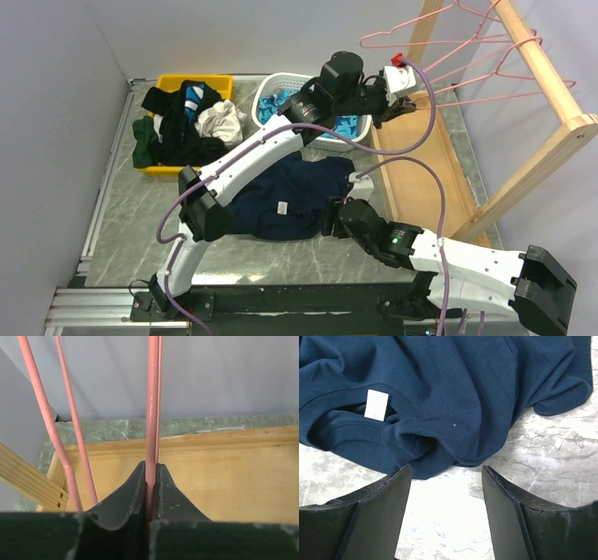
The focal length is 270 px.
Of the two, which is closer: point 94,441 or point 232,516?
point 232,516

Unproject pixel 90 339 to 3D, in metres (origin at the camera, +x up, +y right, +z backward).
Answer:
(0.207, -0.111, -0.510)

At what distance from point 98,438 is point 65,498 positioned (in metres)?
0.161

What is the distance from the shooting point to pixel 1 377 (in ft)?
1.889

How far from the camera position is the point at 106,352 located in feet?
1.744

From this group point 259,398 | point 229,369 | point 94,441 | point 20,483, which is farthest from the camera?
point 94,441

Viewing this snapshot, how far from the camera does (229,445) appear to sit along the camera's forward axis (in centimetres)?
52.9

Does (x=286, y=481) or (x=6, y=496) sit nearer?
(x=286, y=481)

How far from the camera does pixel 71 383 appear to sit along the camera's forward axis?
632mm

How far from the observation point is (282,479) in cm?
48.0

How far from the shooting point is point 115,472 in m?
0.584

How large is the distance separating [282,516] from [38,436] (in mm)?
574

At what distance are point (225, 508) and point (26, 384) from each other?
1.721ft

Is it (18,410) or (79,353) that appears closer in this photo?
(79,353)

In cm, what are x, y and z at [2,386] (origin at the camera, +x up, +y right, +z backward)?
(13.0, -31.0, -58.0)

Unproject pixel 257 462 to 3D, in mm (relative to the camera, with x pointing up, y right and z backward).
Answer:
(-28, 209, -510)

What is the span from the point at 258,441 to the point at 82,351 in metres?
0.390

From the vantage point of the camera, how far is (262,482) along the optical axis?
0.488 meters

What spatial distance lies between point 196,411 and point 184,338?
204 millimetres

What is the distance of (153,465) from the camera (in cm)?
12.5

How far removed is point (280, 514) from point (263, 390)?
253 millimetres

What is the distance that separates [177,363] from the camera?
1.711 feet

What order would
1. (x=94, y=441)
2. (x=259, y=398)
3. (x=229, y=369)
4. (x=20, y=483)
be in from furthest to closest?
(x=94, y=441)
(x=259, y=398)
(x=229, y=369)
(x=20, y=483)
